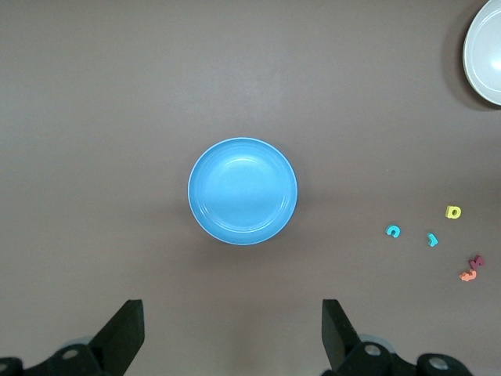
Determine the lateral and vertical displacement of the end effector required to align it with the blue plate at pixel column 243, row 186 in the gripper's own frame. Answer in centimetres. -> 0.9 cm to the left and 3.7 cm up
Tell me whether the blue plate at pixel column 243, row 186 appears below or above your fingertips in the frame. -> above
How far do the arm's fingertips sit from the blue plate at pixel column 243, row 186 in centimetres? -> 40.7 cm
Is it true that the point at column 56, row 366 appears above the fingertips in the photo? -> no
